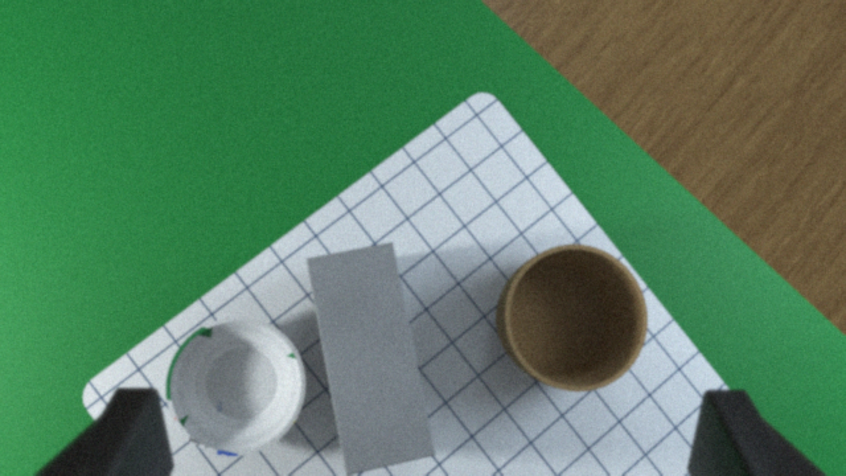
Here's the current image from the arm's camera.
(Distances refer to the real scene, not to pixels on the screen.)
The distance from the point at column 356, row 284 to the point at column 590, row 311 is 21 cm.
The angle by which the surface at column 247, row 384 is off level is 0 degrees.
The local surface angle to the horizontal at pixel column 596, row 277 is 81 degrees.
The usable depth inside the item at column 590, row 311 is 6 cm.
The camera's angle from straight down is 10 degrees.
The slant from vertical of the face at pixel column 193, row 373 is 36 degrees.
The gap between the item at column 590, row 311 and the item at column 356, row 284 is 7 cm.
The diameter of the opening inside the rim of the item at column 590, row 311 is 9 cm.
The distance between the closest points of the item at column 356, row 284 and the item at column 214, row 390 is 2 cm.
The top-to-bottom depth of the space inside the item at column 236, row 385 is 3 cm.
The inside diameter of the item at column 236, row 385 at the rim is 9 cm.
